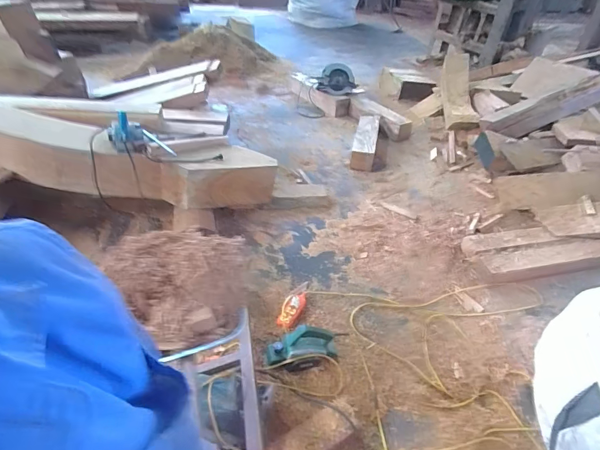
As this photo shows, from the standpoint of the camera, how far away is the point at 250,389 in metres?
1.17

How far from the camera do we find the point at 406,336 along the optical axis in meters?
1.48

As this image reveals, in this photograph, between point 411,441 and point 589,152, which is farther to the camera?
point 589,152

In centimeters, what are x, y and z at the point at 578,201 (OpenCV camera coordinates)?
(149.5, -12.4, 199.6)

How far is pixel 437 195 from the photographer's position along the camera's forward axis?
231.6 centimetres

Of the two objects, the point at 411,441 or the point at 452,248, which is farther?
the point at 452,248

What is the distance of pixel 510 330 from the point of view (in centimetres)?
152.7

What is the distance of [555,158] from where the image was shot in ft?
7.36

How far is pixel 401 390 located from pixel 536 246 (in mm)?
1073

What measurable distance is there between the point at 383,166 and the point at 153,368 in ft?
7.92

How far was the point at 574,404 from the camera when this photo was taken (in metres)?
1.06

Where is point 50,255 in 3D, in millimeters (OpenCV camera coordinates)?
(-155, 19, 231)

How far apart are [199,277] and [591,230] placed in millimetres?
1971

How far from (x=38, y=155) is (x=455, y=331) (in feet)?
6.70

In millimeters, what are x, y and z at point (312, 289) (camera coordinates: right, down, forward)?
(57, 285, 1636)

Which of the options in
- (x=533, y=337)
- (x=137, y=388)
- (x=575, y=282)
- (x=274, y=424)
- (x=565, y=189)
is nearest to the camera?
(x=137, y=388)

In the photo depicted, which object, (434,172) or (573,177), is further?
(434,172)

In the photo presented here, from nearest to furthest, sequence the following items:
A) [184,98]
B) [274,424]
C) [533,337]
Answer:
[274,424] < [533,337] < [184,98]

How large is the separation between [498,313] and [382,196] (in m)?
0.92

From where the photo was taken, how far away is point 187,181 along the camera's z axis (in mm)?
1815

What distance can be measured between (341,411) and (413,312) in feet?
1.90

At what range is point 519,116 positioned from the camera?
2.48m

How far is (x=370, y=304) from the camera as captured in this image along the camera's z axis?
1606mm
